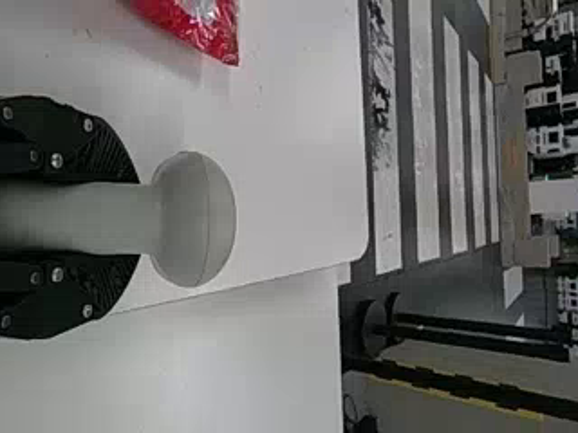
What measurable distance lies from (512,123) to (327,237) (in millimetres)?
7009

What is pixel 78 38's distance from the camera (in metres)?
0.225

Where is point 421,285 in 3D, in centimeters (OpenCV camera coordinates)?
(97.8, 51.7, 299.8)

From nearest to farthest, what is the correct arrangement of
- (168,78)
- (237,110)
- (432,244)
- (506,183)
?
(168,78)
(237,110)
(432,244)
(506,183)

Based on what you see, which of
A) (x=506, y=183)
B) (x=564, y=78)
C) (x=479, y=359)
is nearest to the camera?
(x=479, y=359)

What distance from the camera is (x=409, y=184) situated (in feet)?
9.365

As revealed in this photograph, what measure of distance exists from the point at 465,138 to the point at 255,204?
4.406m

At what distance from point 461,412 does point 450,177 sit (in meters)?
2.296

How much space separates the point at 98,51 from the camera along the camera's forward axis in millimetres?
235

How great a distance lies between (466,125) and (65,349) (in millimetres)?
4682

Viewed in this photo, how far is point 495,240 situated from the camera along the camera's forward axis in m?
5.431

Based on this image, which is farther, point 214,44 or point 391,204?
point 391,204

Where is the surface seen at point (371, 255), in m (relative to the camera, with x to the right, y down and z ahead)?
(0.470, 0.225, 2.323)

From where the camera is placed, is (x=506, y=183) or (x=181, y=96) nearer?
(x=181, y=96)

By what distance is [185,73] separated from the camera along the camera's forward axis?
0.291m

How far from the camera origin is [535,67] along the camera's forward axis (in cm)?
576.1

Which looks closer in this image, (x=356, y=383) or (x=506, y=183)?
(x=356, y=383)

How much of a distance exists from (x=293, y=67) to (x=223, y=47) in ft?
0.449

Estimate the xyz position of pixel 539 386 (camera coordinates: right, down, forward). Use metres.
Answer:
(1.210, 0.831, 1.996)

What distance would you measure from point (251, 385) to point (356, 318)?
1839mm

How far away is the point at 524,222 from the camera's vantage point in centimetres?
666.1

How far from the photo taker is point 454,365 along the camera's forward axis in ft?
7.409

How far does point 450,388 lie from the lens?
1.241 m
